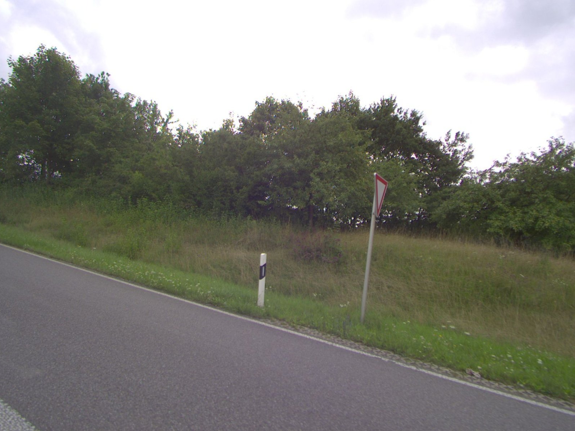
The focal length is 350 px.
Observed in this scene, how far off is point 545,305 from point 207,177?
546 inches

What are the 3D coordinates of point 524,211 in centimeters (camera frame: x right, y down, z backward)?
(1153, -17, -1758)

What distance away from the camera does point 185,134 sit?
65.5 feet

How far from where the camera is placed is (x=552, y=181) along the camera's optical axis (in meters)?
17.6

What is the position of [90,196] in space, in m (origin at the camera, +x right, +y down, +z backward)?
(-12.07, -1.13, -21.35)

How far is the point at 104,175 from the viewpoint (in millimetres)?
21383

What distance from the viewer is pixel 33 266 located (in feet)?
25.1

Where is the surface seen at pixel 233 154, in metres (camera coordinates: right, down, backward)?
(-2.59, -2.79, -16.77)

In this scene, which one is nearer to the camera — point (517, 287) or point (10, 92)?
point (517, 287)

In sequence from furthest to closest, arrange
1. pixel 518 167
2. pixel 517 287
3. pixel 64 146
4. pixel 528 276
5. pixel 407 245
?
pixel 64 146
pixel 518 167
pixel 407 245
pixel 528 276
pixel 517 287

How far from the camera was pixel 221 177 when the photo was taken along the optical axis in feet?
53.5

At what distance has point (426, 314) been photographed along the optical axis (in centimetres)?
838

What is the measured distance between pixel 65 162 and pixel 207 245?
17613 mm

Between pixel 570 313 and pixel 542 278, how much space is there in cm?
194

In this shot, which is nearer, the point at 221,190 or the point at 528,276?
the point at 528,276

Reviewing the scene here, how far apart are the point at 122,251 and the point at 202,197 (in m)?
5.59

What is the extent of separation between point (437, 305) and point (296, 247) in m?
5.03

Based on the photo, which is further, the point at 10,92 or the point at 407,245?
the point at 10,92

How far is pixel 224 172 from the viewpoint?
53.9ft

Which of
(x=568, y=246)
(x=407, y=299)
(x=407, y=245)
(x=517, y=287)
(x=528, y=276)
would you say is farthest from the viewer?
(x=568, y=246)

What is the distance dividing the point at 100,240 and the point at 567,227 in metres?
20.2

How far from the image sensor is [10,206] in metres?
19.1

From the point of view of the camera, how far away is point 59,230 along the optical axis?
584 inches
